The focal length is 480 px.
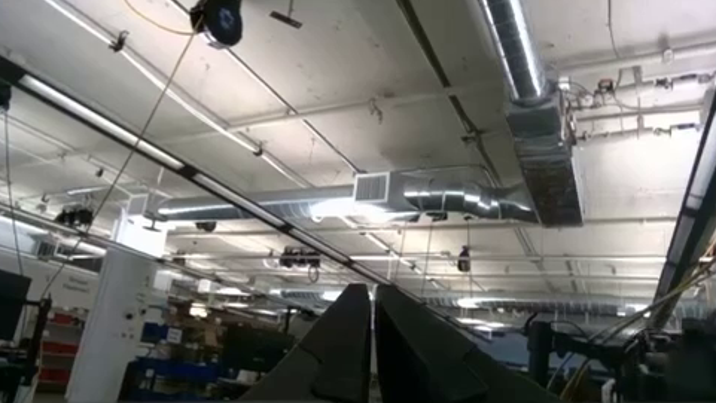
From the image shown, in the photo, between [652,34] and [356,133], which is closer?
[652,34]

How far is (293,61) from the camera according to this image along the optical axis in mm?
2807

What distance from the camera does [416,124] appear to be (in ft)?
10.614

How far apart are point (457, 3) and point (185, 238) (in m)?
3.962

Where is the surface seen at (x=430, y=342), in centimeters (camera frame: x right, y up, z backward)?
(1.1, -2.1, -7.2)

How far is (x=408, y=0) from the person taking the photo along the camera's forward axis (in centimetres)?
230.2

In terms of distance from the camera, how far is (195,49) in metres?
2.785

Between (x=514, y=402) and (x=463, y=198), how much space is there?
3.351 m

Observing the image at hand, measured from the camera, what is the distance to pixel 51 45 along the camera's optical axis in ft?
9.344

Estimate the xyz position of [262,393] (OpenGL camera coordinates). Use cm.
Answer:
(-1.1, -2.3, -5.5)

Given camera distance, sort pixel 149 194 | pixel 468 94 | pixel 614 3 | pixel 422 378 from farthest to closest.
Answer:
pixel 149 194
pixel 468 94
pixel 614 3
pixel 422 378

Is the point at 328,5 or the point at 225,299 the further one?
the point at 225,299

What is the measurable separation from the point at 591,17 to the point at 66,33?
2.810 m

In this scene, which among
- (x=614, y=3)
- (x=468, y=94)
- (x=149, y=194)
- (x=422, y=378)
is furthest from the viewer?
(x=149, y=194)

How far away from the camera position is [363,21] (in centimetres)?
245.4

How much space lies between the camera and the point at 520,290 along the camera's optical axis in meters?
5.464

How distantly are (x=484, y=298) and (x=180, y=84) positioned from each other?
12.999ft

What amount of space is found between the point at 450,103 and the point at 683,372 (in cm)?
275.3

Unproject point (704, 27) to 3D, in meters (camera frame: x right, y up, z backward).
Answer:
(1.536, 0.771, -2.251)

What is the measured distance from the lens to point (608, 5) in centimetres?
220.4

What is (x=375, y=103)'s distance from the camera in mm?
3073

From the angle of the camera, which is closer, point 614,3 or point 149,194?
point 614,3

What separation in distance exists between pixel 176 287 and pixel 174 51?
3124 mm
